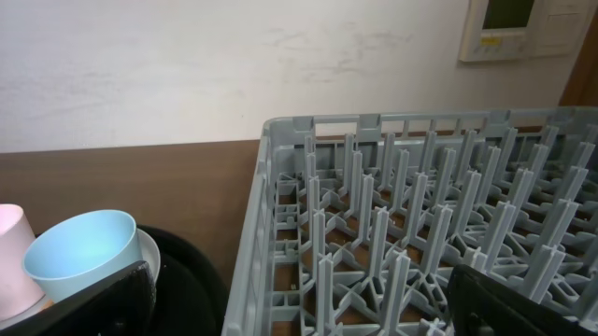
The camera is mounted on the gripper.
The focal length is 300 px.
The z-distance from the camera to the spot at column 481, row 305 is 77 mm.
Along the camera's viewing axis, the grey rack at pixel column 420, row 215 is 326 mm out.
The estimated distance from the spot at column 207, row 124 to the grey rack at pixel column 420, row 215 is 447 mm.
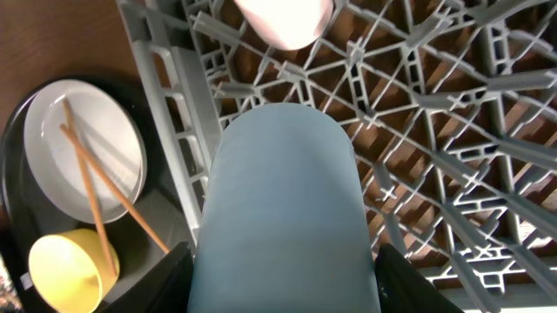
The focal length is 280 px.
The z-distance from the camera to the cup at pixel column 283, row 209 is 83 mm.
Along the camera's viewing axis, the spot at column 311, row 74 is 277 mm out.
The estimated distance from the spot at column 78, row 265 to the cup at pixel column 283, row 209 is 476 mm.
